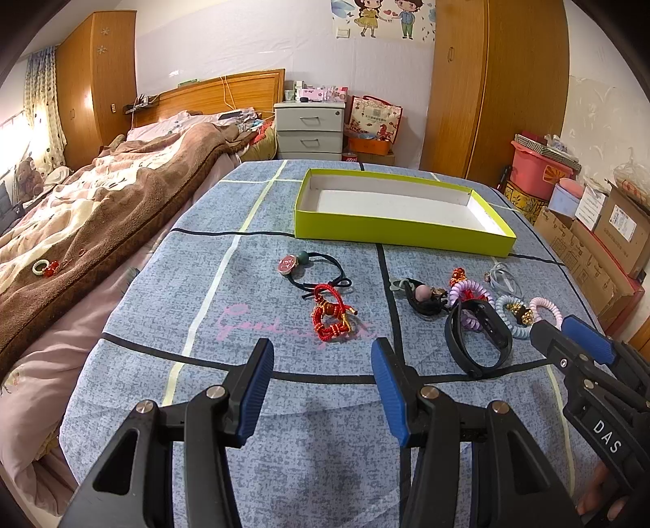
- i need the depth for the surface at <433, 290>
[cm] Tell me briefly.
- Somewhere near 21.0 centimeters.
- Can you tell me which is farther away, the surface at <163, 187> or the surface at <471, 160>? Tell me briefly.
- The farther one is the surface at <471, 160>.
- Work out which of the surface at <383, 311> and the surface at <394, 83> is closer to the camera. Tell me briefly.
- Looks like the surface at <383, 311>.
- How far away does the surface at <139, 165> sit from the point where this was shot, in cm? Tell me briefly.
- It's 78.2 centimeters away.
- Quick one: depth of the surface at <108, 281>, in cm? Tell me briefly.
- Close to 35.0 centimeters.
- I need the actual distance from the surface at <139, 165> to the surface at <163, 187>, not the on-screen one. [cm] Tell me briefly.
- It's about 49.5 centimeters.
